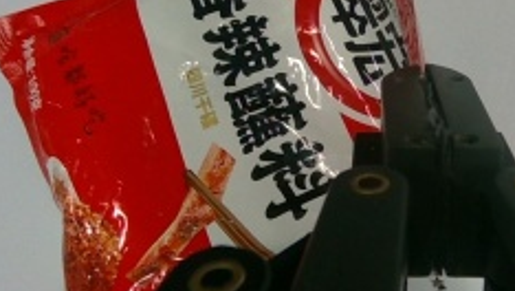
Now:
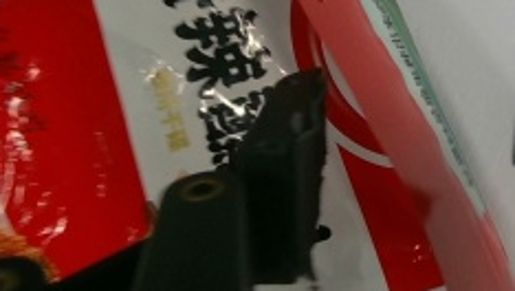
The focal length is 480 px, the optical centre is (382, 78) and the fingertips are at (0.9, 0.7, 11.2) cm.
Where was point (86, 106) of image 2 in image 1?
[136, 101]
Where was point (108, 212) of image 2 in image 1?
[154, 181]
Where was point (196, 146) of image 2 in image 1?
[224, 123]
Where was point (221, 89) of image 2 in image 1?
[242, 78]
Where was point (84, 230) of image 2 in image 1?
[135, 196]
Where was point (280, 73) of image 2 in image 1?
[289, 62]
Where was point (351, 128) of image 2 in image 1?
[351, 101]
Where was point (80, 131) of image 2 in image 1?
[131, 121]
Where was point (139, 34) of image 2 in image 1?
[176, 43]
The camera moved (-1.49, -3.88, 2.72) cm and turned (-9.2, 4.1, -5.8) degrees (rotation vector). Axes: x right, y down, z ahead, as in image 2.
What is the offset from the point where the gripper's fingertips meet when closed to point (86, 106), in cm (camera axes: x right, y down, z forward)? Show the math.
Same point in image 1: (136, 101)
Lens distortion: small
Without the rotation = (136, 101) rotated by (9.2, -4.1, 5.8) degrees = (91, -5)
Disparity in y = -5 − 106 = -111 px
Pixels from centre = -5 − 78 = -83 px
Depth = (focal length × move down − pixels from centre × move ahead) / disparity = (480 × (-3.88) − (-83) × 2.72) / (-111) = (-1862.4 − (-225.76)) / (-111) = -1636.64 / (-111) = 14.7 cm
Right of the camera = (x − centre x) × depth / focal length = (86 − 382) × 14.7 / 480 = -9.1 cm
Down from the camera = (y − centre y) × depth / focal length = (106 − 78) × 14.7 / 480 = 0.9 cm
From the fingertips = (right, down, depth) − fingertips = (-9.1, 0.9, 14.7) − (0.9, 0.7, 11.2) = (-10.0, 0.2, 3.5) cm
If I closed now, would that point be between the fingertips? no
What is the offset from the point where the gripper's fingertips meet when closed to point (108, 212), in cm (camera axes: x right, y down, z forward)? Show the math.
Same point in image 1: (154, 181)
Lens distortion: small
Without the rotation = (154, 181) rotated by (9.2, -4.1, 5.8) degrees = (109, 79)
Disparity in y = 79 − 212 = -133 px
Pixels from centre = 79 − 78 = 1 px
Depth = (focal length × move down − pixels from centre × move ahead) / disparity = (480 × (-3.88) − 1 × 2.72) / (-133) = (-1862.4 − 2.72) / (-133) = -1865.12 / (-133) = 14.0 cm
Right of the camera = (x − centre x) × depth / focal length = (108 − 382) × 14.0 / 480 = -8.0 cm
Down from the camera = (y − centre y) × depth / focal length = (212 − 78) × 14.0 / 480 = 3.9 cm
From the fingertips = (right, down, depth) − fingertips = (-8.0, 3.9, 14.0) − (0.9, 0.7, 11.2) = (-8.9, 3.2, 2.8) cm
If I closed now, would that point be between the fingertips? no
